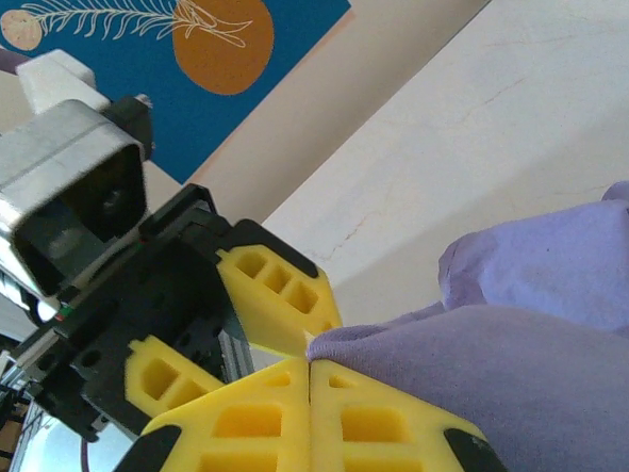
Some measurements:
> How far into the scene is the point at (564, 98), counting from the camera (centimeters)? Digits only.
44.1
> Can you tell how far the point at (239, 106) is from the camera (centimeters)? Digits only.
69.0
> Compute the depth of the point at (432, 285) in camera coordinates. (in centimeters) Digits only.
41.7
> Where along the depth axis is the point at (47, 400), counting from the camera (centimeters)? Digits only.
14.4
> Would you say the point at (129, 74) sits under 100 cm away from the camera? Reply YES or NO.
YES.
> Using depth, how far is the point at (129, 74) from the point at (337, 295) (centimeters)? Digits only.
45.2
